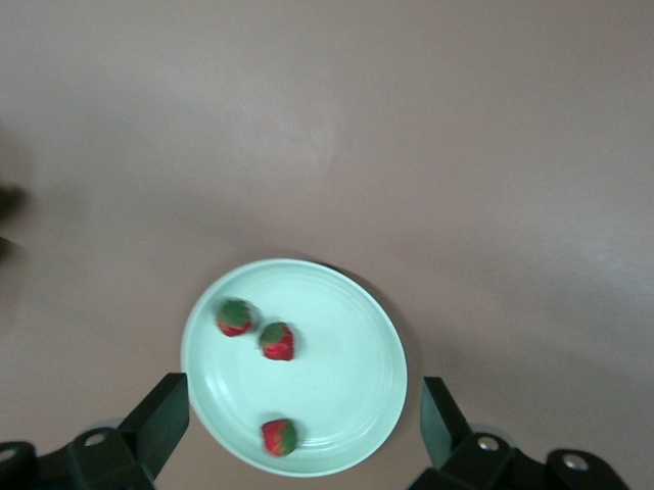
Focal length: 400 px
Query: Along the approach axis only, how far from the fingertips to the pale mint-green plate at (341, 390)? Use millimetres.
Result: around 193 mm
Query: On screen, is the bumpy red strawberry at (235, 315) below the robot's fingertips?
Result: no
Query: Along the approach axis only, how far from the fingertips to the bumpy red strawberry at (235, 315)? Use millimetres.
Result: around 191 mm
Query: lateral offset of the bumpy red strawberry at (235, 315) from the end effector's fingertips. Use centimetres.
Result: left: 7.5 cm
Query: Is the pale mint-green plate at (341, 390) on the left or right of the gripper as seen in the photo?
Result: right
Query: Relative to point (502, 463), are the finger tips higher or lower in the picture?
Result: higher
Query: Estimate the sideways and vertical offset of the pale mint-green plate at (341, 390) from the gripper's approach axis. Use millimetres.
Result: right: 21 mm / down: 85 mm
